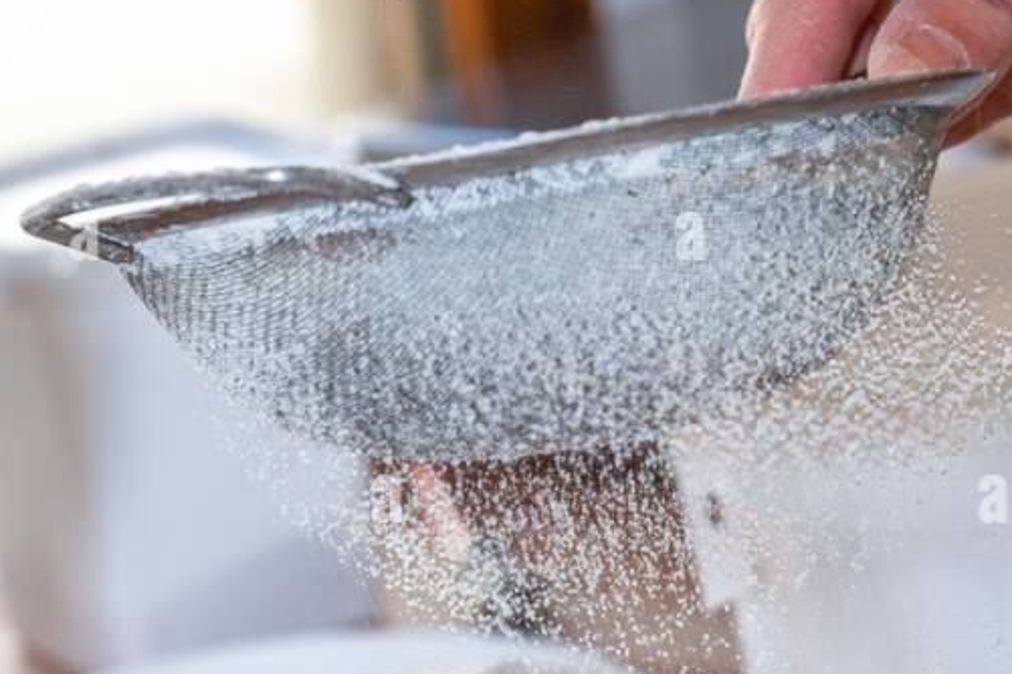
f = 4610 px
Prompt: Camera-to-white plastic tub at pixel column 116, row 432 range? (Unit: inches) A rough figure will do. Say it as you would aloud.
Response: fifty-eight inches

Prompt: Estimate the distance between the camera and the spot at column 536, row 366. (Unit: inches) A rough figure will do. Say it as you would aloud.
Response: thirty-four inches

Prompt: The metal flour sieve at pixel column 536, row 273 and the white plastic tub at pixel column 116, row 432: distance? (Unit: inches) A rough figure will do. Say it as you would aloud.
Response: twenty-six inches

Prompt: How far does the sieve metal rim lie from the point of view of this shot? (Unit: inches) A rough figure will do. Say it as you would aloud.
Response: thirty-three inches

